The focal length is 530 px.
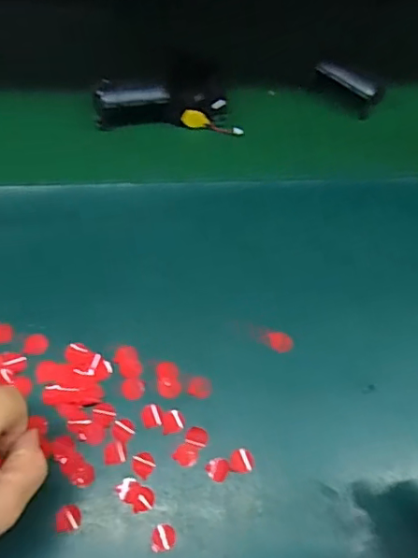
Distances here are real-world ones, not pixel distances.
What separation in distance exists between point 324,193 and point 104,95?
225 mm

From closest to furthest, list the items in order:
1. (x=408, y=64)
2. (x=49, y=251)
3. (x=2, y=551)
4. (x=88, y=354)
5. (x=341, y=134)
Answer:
(x=2, y=551)
(x=88, y=354)
(x=49, y=251)
(x=341, y=134)
(x=408, y=64)

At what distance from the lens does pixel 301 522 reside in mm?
349

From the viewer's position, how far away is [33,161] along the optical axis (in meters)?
0.573

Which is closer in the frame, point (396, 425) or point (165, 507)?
point (165, 507)

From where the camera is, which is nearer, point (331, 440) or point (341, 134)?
point (331, 440)

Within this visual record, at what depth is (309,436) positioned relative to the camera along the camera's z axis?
37.9 centimetres

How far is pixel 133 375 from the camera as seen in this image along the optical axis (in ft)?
1.281

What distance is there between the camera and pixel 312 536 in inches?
13.58

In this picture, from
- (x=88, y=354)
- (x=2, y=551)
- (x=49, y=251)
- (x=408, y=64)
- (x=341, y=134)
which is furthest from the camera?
(x=408, y=64)

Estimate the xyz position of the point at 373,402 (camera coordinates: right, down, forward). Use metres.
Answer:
(0.125, 0.094, 0.401)

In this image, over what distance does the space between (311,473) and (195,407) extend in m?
0.093

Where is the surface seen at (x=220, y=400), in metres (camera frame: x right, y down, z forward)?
(0.008, 0.089, 0.384)

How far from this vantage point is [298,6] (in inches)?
33.67

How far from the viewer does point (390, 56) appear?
0.842 metres

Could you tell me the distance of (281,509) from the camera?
1.156 feet

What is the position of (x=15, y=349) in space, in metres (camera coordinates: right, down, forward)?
(-0.146, 0.053, 0.397)

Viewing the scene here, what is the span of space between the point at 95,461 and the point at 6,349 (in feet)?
0.361

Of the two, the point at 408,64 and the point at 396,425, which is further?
the point at 408,64

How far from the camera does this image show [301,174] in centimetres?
53.6

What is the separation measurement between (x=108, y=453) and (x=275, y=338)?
15.1 cm

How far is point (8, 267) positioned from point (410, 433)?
338 mm

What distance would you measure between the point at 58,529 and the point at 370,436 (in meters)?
0.226
